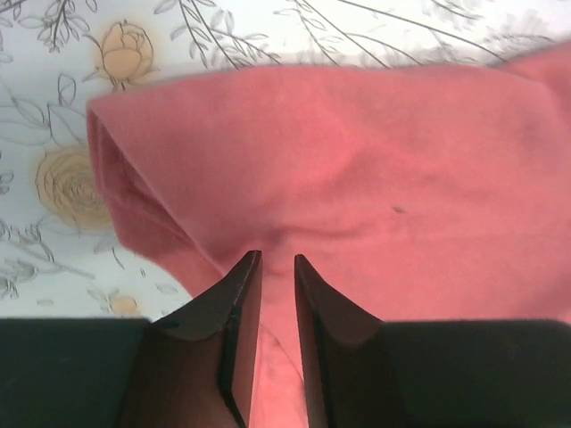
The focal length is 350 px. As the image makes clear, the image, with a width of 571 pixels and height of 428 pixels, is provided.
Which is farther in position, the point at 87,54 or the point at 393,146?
the point at 393,146

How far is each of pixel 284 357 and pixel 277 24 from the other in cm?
18.1

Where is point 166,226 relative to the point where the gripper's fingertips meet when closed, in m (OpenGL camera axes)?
(-0.047, 0.014, -0.001)

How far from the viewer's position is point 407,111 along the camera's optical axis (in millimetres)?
137

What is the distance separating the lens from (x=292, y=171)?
14.3 cm

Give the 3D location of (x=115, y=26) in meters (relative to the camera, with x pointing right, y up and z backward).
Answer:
(-0.053, 0.062, -0.112)

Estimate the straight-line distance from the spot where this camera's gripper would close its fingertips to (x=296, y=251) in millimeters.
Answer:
16

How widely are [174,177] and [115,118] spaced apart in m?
0.030

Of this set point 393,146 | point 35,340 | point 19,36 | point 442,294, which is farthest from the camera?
point 442,294

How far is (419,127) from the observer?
0.464 feet

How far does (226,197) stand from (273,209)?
0.067 feet

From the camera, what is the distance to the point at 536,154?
15.5 cm

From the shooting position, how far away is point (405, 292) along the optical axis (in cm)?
18.7

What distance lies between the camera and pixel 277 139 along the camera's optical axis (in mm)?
137

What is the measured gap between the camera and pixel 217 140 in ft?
0.446

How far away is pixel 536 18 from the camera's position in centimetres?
13.2

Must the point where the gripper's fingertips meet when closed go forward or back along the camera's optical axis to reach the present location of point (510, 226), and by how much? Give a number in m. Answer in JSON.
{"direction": "forward", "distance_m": 0.025}

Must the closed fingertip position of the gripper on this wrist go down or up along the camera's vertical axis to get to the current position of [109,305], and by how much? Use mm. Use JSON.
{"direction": "down", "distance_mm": 26}

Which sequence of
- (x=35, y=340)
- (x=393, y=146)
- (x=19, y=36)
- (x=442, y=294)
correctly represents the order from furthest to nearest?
(x=442, y=294) > (x=393, y=146) > (x=19, y=36) > (x=35, y=340)

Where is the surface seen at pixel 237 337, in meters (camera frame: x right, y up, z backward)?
(-0.008, -0.025, -0.071)

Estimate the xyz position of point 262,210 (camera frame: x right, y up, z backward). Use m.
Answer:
(-0.007, 0.003, -0.150)

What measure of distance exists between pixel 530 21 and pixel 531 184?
70 millimetres

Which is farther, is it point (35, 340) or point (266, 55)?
point (266, 55)

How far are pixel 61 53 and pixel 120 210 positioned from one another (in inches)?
2.37

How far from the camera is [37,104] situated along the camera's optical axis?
0.121 m

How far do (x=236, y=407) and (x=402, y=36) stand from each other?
0.132 metres

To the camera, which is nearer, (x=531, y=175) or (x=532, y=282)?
(x=531, y=175)
